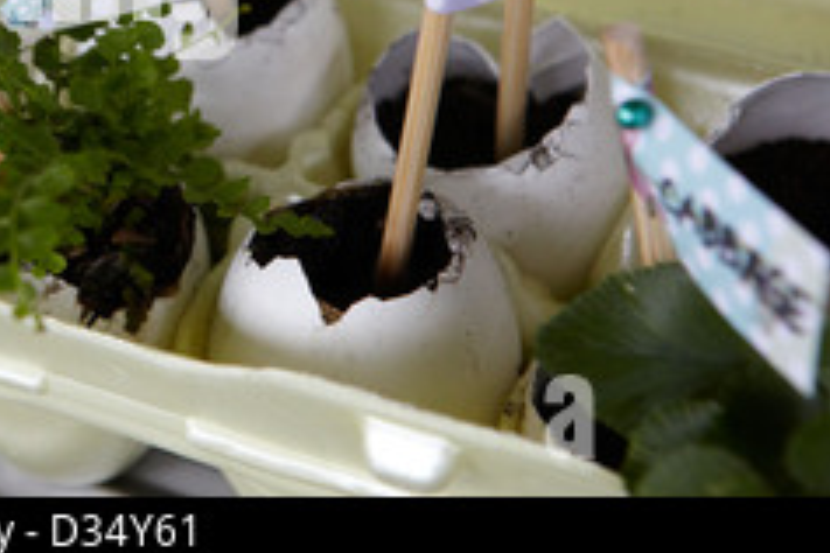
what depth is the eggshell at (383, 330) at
34.5 centimetres

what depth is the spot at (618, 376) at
33.0 centimetres

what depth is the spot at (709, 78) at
39.2 centimetres

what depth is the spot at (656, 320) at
33.0 centimetres

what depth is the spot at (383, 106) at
38.7 centimetres

